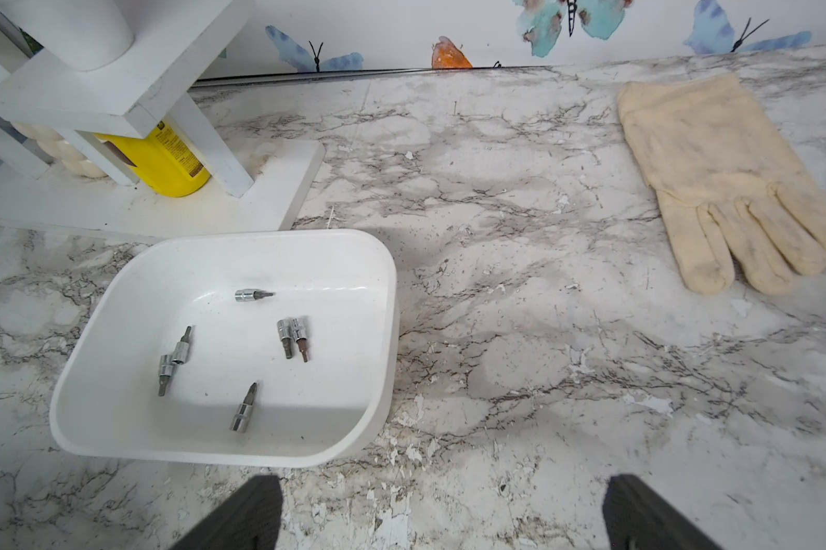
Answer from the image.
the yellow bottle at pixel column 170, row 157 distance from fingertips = 41 cm.
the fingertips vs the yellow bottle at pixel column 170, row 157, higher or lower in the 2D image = Lower.
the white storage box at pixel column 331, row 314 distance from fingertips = 24 cm.
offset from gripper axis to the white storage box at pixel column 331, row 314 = Left: 9 cm, down: 7 cm.
